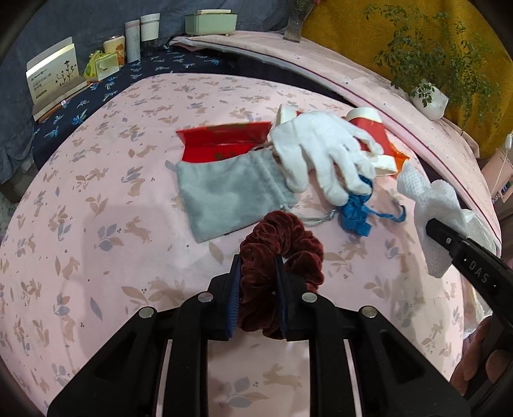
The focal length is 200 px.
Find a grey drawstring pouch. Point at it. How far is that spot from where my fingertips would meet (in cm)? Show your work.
Where the fingertips would meet: pixel (256, 259), depth ≈ 13.1 cm
Grey drawstring pouch: pixel (227, 196), depth ≈ 17.5 cm
Forward = object depth - fingertip depth = 17.5 - 13.1 = 4.4 cm
Right of the fingertips ≈ -2.7 cm
Down from the fingertips ≈ -4.6 cm
Distance = √(forward² + right² + down²) = √(4.4² + (-2.7)² + (-4.6)²) = 6.9 cm
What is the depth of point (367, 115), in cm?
20.9
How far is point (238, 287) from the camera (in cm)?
9.6
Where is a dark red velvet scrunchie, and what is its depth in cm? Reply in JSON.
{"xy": [280, 233], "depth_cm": 13.4}
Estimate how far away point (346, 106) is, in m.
0.363
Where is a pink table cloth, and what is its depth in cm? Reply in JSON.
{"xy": [98, 243], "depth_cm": 13.2}
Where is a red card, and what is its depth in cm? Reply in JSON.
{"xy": [207, 144], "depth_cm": 20.3}
